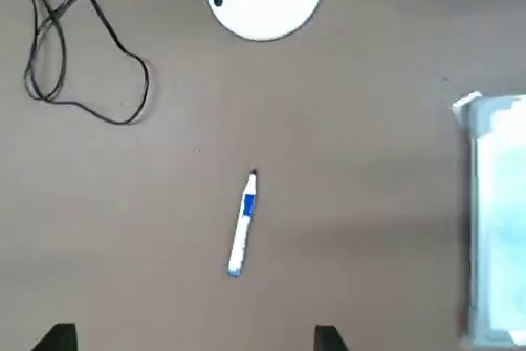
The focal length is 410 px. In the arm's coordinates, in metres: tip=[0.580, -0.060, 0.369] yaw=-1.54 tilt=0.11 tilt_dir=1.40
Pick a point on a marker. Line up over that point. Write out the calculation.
Marker: at (246, 210)
Going straight down, the gripper lands at: (247, 210)
Gap right in the image ≈ -0.002 m
Gap up in the image ≈ 0.001 m
Image right, in the arm's axes = (cos(yaw), sin(yaw)) = (cos(-1.54), sin(-1.54)) = (0.031, -1.000)
Image up, in the arm's axes = (-sin(yaw), cos(yaw)) = (1.000, 0.031)
Move = gap right × image right + gap up × image up = -0.002 × (0.031, -1.000) + 0.001 × (1.000, 0.031) = (0.001, 0.002) m
New position = tip + move = (0.580, -0.060) + (0.001, 0.002) = (0.581, -0.058) m
Distance to move = √(0.001² + 0.002²) = 0.002 m
Lined up already (within 0.02 m)? 0.002 < 0.02, so yes
